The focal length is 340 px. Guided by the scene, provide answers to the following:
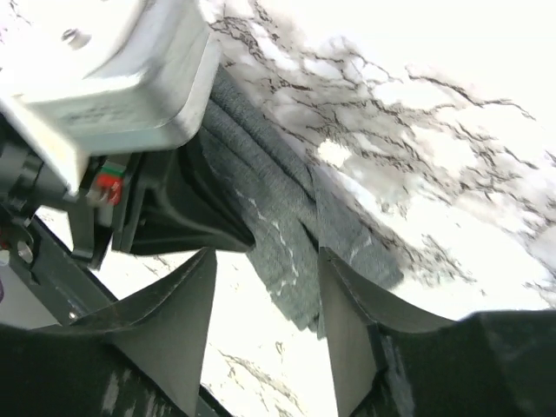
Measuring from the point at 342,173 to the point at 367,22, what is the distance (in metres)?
0.081

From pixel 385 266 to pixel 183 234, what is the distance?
123 millimetres

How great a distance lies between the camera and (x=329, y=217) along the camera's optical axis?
8.09 inches

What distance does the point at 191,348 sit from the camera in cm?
10.4

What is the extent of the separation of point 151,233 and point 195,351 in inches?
4.18

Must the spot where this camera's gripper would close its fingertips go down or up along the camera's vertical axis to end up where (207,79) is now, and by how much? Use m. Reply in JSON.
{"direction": "up", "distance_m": 0.060}

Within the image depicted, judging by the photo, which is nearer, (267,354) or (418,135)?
(418,135)

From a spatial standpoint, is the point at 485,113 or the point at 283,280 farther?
the point at 283,280

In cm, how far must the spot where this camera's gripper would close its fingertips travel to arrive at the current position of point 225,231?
7.1

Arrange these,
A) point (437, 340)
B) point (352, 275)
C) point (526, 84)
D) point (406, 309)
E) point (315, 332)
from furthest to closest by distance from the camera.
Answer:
point (315, 332)
point (526, 84)
point (352, 275)
point (406, 309)
point (437, 340)

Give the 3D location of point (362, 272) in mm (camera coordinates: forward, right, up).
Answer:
(210, 51, -38)

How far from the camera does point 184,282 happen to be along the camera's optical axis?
0.334 feet

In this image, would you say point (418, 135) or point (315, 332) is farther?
point (315, 332)

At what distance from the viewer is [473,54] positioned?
15.7 centimetres

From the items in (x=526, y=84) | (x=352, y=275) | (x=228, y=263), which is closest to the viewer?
(x=352, y=275)

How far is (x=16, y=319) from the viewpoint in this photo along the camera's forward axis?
0.534 m

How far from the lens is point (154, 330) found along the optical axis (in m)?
0.075

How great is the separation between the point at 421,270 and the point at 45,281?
1.513ft

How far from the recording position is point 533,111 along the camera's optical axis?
0.153 meters

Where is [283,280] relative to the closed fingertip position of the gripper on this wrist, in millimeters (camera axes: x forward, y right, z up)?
(69, 8, -25)

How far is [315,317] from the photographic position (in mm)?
222

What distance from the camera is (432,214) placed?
18.8 cm

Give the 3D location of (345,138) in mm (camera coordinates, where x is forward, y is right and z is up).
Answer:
(198, 38, 42)

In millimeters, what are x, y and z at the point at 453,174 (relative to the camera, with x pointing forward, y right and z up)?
(177, 90, 19)

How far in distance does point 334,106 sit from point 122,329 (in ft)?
0.543

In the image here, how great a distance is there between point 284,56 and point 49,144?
0.439 feet

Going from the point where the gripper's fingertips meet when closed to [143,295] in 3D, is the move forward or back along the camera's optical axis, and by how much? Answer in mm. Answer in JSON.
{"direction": "back", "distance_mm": 57}
